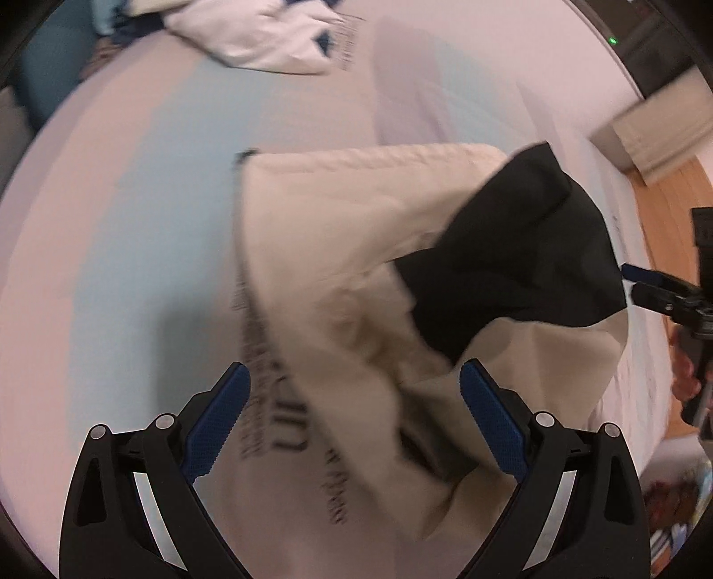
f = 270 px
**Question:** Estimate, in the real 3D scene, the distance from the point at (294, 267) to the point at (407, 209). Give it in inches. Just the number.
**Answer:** 5.0

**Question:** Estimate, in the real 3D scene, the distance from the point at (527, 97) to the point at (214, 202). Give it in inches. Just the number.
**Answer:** 34.4

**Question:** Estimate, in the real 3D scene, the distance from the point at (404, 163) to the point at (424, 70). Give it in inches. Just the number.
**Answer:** 12.7

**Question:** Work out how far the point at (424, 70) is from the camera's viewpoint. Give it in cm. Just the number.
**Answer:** 39.5

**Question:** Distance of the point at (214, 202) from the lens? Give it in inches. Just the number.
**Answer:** 8.1

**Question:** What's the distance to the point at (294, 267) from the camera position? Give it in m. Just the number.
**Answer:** 0.210

